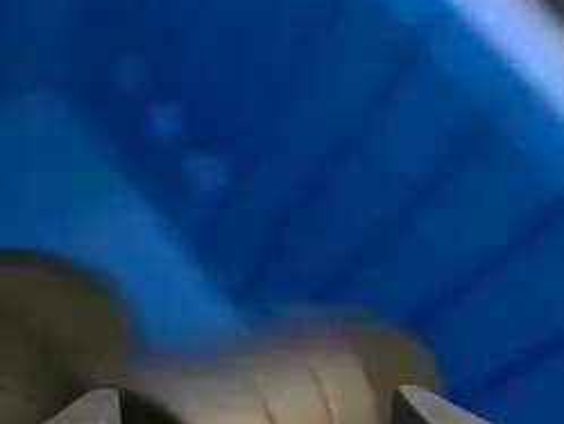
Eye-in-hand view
Work out how far point 499,375 is from the camera's viewpoint. Round it.
Answer: The camera is 11 inches from point 499,375.
distance from camera to point 200,329? Round it.
Answer: About 14 inches from the camera.
For this image, determine the depth of point 195,309. Round it.
Answer: About 14 inches from the camera.
For this image, determine the depth of point 60,12. Round it.
Answer: About 14 inches.
Along the viewing direction, how far away is point 549,295? Round it.
Answer: About 10 inches from the camera.
